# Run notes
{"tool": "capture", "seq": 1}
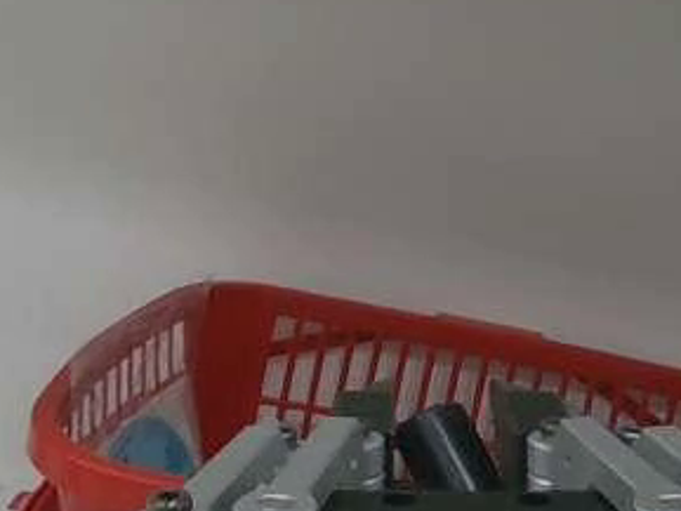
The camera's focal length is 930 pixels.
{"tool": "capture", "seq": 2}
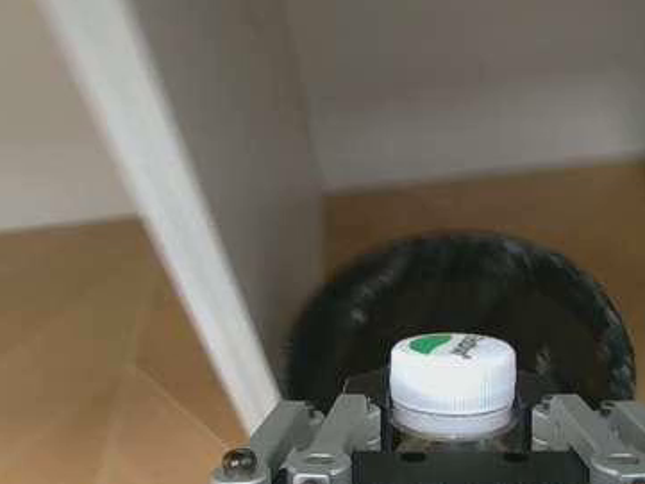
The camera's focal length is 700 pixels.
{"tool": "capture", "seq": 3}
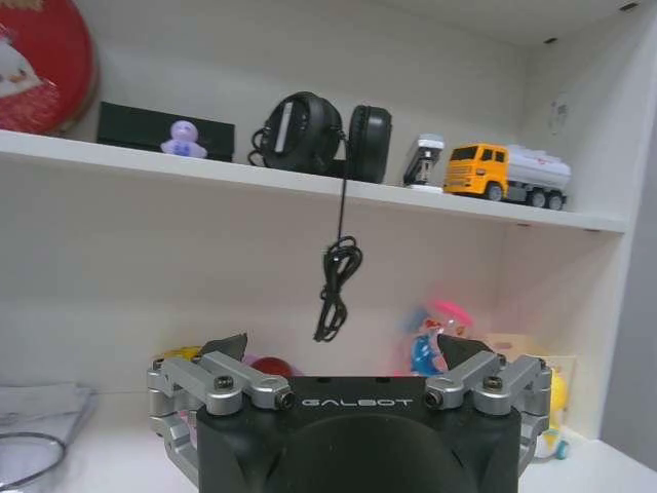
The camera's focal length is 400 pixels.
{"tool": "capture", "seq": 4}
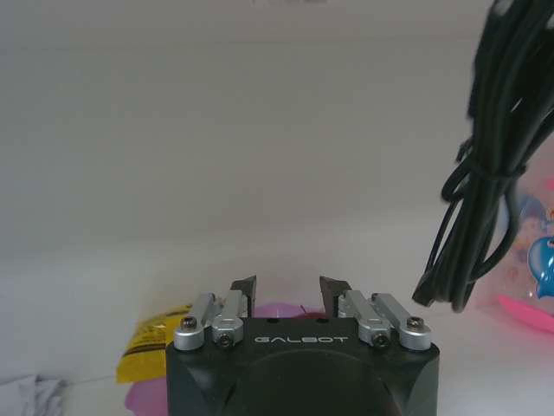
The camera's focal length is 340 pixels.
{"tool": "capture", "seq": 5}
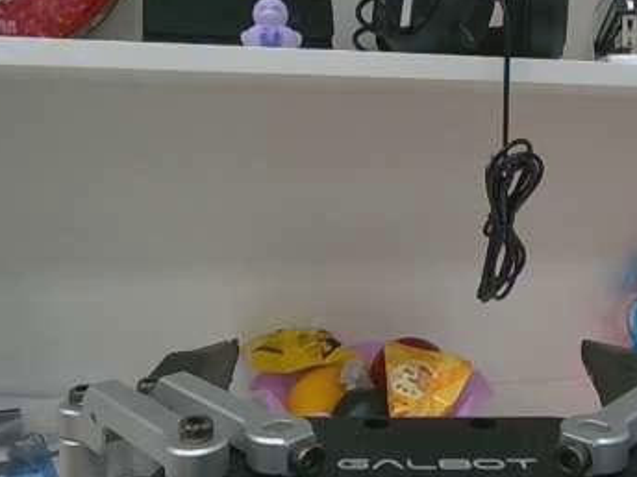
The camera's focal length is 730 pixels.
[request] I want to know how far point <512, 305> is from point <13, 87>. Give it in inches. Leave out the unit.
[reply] 22.4
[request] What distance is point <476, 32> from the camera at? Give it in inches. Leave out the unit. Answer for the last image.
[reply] 21.0
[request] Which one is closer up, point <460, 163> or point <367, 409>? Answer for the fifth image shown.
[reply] point <367, 409>
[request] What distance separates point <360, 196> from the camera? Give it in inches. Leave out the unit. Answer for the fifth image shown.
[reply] 30.4
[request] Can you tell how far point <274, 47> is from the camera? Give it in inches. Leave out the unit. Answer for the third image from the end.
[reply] 24.7
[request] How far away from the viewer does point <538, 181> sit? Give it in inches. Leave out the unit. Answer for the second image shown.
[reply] 36.7
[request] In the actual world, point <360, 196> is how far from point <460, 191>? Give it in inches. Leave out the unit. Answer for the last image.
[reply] 4.4
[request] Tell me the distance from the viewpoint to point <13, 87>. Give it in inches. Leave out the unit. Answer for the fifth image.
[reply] 27.6
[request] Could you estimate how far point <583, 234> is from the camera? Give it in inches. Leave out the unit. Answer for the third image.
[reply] 26.2
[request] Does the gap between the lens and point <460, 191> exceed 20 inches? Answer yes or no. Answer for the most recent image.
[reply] yes
